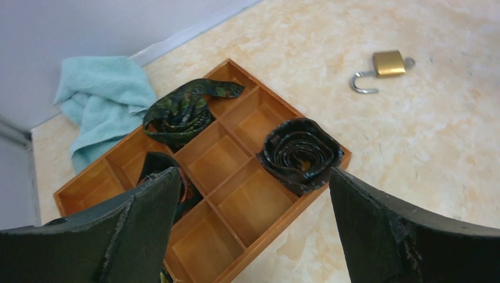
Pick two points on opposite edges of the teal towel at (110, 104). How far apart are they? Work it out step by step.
Actual size ≈ 16.0 cm
Edge pixels: (68, 117), (153, 92)
Size in pixels = √((153 − 68)² + (117 − 92)²) = 89 px
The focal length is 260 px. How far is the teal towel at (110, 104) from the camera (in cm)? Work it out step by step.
Distance = focal length × actual size / size in pixels = 260 × 16.0 / 89 = 46.7 cm
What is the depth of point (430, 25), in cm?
44.9
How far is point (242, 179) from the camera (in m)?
0.361
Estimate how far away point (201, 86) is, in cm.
41.3
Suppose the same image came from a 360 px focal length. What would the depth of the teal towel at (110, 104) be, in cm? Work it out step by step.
Distance = focal length × actual size / size in pixels = 360 × 16.0 / 89 = 64.7 cm
